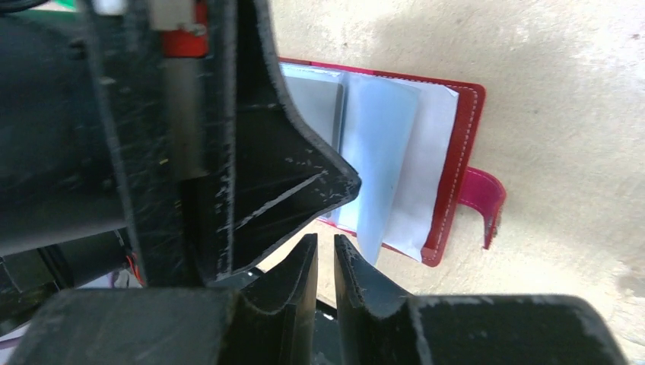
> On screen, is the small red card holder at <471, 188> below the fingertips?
No.
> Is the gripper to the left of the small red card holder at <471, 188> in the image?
Yes.
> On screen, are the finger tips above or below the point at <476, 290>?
The finger tips appear above the point at <476, 290> in the image.
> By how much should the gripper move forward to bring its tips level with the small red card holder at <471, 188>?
37 mm in the pointing direction.
